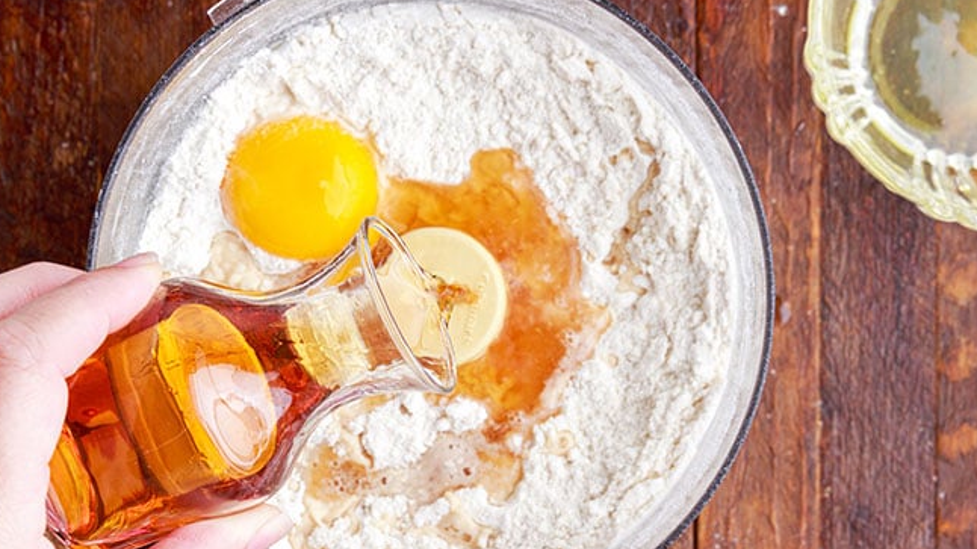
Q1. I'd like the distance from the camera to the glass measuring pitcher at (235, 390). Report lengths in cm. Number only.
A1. 37.2

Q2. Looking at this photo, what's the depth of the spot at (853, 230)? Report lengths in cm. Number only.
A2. 48.4

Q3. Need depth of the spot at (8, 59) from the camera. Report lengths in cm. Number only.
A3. 47.7

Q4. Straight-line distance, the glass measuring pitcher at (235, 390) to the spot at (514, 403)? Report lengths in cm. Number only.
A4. 12.2

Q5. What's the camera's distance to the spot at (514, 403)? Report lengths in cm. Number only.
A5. 47.4

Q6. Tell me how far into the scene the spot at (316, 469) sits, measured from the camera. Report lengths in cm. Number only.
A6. 47.0

